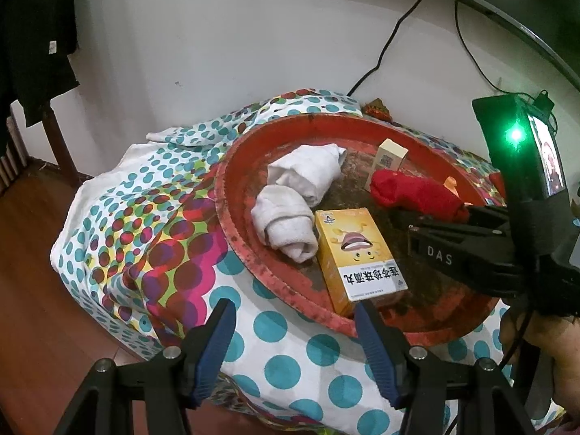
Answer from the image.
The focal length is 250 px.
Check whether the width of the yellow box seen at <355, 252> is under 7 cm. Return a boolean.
true
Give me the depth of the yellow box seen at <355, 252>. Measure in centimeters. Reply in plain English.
It's about 18.5 cm away.
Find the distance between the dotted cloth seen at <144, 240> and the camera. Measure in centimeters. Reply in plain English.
Roughly 32.0 cm.
